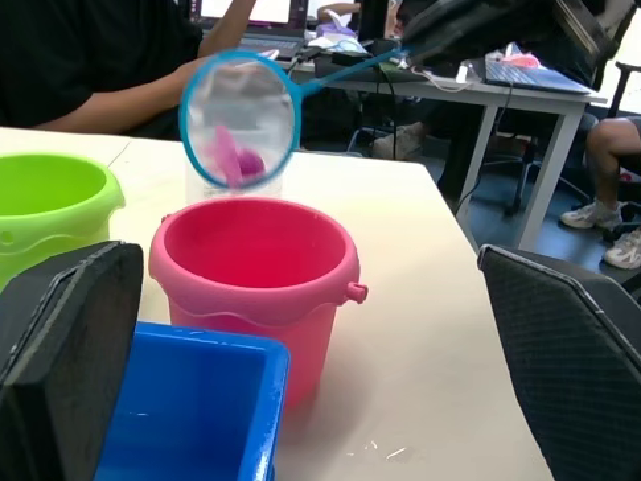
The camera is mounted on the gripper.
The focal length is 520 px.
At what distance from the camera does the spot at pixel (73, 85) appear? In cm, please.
86.5 centimeters.
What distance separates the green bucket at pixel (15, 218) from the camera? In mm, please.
294 millimeters.
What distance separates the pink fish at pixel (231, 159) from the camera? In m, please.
0.323 meters.
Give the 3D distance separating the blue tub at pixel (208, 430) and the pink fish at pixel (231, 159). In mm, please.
161 millimeters.
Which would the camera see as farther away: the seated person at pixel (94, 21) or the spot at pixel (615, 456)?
The seated person at pixel (94, 21).
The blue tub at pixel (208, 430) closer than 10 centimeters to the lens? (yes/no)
No.
